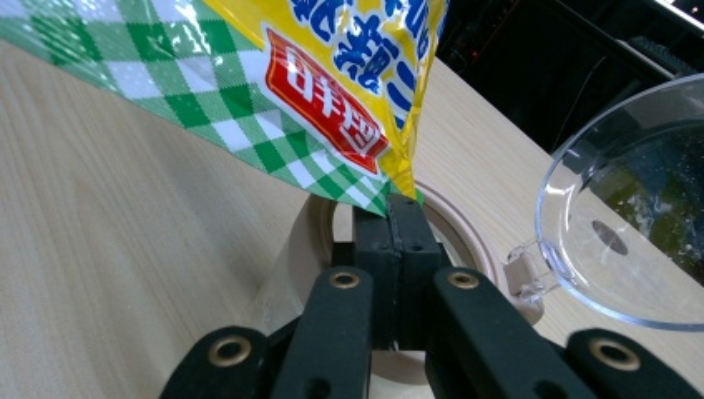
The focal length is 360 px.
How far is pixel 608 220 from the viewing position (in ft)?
0.427

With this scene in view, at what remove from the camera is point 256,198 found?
232mm

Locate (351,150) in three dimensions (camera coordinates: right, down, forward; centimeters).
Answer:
(0.0, -1.3, 9.7)

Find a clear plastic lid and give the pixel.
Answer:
[631, 241]

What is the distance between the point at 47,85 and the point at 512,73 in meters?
1.888

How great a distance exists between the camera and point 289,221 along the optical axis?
0.759ft

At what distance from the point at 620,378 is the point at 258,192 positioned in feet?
0.695

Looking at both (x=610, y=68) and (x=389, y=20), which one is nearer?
(x=389, y=20)

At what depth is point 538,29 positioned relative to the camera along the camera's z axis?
64.06 inches

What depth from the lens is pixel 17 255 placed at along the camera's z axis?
0.155m

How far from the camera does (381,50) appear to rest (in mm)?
118

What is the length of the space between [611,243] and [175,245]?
0.638ft

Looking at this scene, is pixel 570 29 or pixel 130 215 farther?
pixel 570 29

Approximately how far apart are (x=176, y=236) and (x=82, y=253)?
0.041m

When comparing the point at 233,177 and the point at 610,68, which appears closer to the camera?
the point at 233,177

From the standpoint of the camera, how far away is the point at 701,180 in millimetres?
117

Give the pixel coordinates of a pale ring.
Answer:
(303, 241)

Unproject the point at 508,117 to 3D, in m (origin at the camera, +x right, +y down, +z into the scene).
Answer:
(0.783, -0.411, 1.772)

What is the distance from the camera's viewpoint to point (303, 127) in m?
0.084
